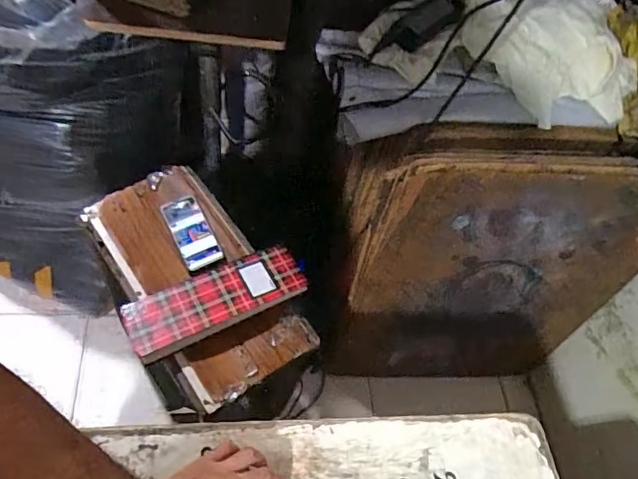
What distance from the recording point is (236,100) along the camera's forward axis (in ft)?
5.528

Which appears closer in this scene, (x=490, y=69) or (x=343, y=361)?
(x=490, y=69)

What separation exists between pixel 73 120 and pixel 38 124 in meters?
0.076

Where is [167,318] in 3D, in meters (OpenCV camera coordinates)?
(-0.256, 0.134, 0.830)

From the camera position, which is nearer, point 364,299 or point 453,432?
point 453,432

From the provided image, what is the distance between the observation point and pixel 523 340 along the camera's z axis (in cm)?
138.2

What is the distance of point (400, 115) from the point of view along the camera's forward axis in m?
0.921

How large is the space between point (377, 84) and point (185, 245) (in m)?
0.461

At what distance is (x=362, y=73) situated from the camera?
2.926 feet

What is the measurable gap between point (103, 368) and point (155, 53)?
34.66 inches

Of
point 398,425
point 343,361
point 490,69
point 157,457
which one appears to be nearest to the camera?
point 157,457

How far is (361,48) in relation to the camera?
0.902 m

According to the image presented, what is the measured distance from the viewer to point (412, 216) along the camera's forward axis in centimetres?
94.4

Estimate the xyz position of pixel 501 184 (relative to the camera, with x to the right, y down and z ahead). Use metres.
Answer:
(0.314, -0.095, 0.892)

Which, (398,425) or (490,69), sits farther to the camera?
(490,69)

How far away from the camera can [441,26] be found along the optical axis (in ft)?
2.993

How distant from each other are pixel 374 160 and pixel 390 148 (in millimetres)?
71

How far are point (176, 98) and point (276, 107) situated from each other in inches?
16.18

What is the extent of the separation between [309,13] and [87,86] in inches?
23.25

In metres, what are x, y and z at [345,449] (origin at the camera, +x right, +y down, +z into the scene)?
(0.032, 0.259, 0.624)

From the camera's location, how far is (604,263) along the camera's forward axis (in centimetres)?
113.2

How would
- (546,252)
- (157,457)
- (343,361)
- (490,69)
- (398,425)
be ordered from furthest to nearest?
(343,361), (546,252), (490,69), (398,425), (157,457)

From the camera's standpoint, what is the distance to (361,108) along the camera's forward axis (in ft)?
3.025
